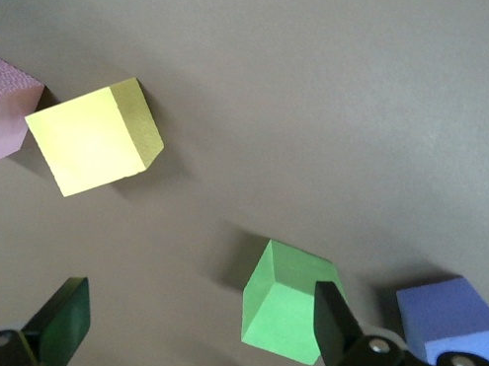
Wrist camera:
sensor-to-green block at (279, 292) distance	10.9 inches.
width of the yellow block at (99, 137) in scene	3.2 inches.
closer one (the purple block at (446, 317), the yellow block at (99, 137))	The yellow block.
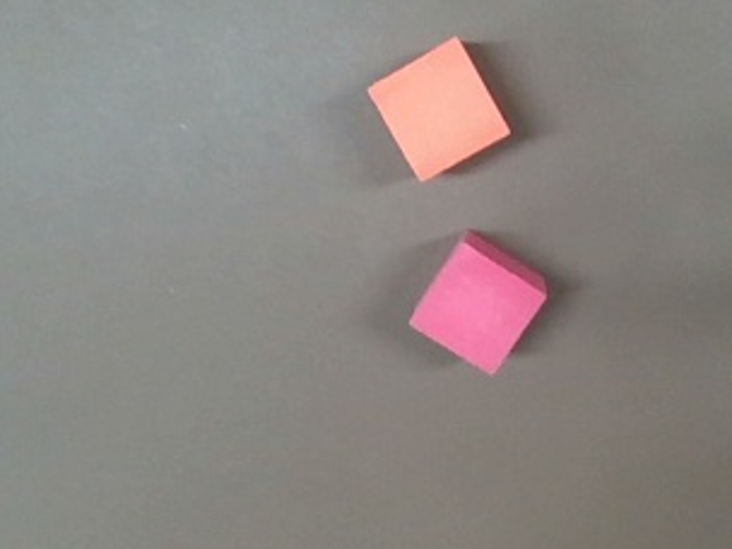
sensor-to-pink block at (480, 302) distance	21.7 inches.
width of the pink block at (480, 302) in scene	2.4 inches.
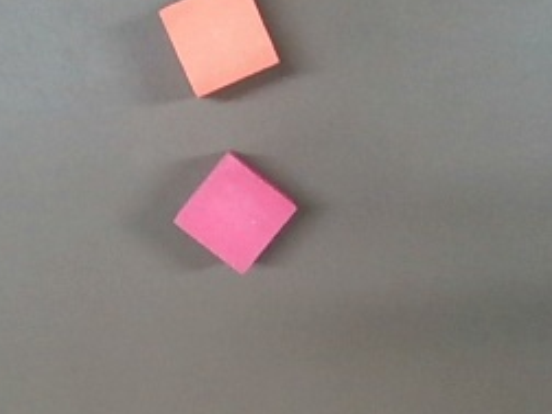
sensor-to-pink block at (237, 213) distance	22.4 inches.
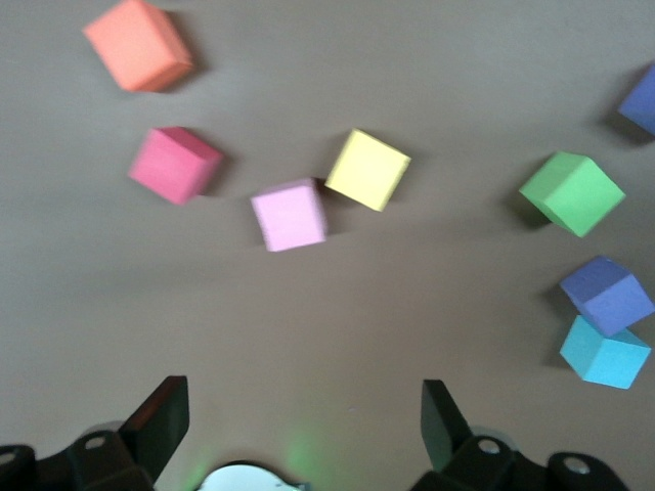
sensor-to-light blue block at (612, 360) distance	18.5 inches.
